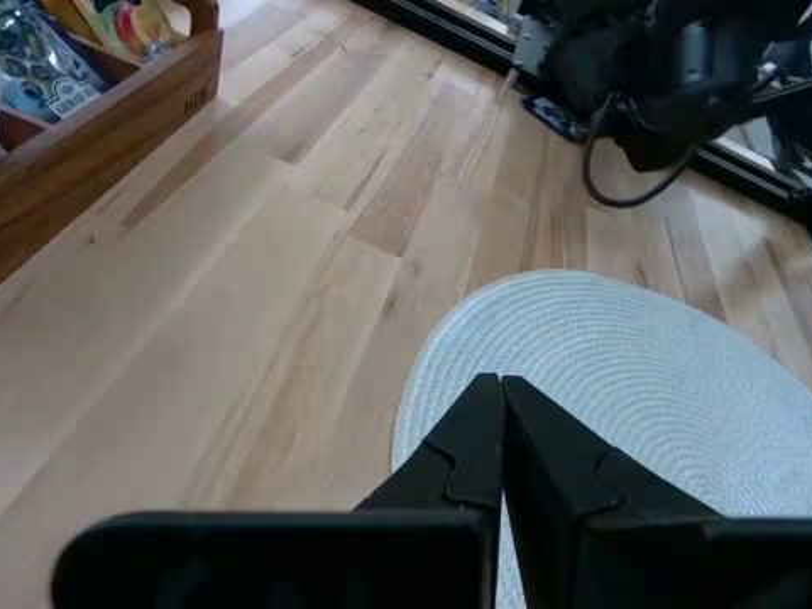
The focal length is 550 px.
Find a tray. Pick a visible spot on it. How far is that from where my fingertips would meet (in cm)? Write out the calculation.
Where the fingertips would meet: pixel (510, 405), depth: about 11.0 cm
Tray: pixel (51, 153), depth: about 23.5 cm
Forward = object depth - fingertip depth = 23.5 - 11.0 = 12.5 cm
Right of the fingertips: about -18.7 cm
Down from the fingertips: about -8.7 cm
Straight-line distance = sqrt(forward^2 + right^2 + down^2) = sqrt(12.5^2 + (-18.7)^2 + (-8.7)^2) = 24.1 cm
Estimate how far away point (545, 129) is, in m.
0.568
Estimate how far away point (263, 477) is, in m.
0.221
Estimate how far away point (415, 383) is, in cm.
28.2
